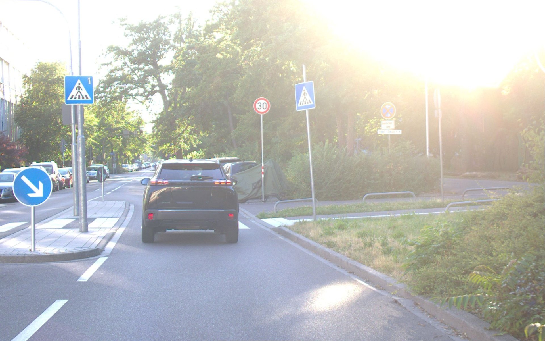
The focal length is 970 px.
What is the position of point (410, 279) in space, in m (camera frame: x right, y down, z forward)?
(1.60, 1.27, 11.13)

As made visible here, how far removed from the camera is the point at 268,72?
4462cm

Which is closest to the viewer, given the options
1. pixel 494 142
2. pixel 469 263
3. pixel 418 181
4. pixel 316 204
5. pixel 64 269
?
pixel 469 263

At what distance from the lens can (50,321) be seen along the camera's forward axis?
8.78m

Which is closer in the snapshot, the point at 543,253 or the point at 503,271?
the point at 503,271

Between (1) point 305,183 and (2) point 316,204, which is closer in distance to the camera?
(2) point 316,204

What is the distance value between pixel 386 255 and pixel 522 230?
8.98ft

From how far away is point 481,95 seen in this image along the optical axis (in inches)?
2666

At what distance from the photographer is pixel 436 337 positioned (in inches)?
313

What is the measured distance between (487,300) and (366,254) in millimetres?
5664

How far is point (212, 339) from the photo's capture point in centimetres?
790

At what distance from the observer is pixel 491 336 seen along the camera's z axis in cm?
761

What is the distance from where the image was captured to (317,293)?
34.9 feet

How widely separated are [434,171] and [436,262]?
24.9 metres

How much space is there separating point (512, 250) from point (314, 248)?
299 inches

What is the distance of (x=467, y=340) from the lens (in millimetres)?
7968

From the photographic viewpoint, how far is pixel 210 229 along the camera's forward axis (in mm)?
17787

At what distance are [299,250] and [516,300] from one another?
8.26 metres

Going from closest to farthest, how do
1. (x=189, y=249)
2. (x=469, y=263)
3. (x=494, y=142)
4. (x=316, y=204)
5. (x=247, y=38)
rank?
1. (x=469, y=263)
2. (x=189, y=249)
3. (x=316, y=204)
4. (x=247, y=38)
5. (x=494, y=142)

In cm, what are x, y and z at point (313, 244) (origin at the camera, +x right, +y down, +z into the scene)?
(73, 132, 1681)

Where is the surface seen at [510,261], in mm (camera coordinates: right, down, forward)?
(2109, 820, 8549)

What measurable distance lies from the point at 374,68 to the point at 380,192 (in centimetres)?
702

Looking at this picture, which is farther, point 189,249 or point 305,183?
point 305,183
